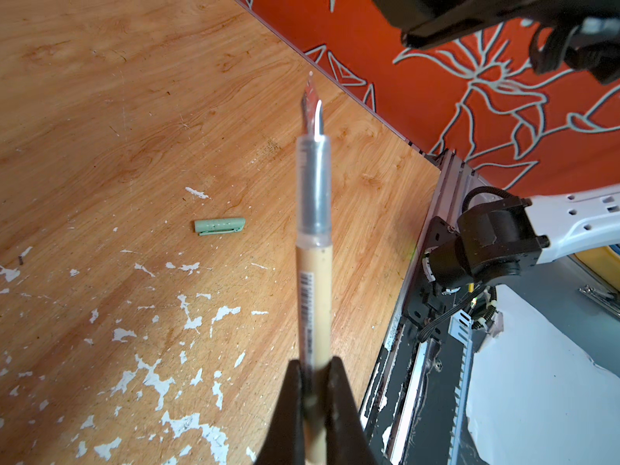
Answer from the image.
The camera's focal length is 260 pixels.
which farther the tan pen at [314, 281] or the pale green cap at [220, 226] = the pale green cap
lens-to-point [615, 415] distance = 43.4 cm
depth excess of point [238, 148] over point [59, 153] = 9.2 cm
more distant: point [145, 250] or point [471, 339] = point [471, 339]
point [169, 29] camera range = 42.3 cm
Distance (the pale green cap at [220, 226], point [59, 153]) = 18.8 cm
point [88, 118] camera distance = 31.3 cm
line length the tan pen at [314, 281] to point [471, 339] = 41.3 cm
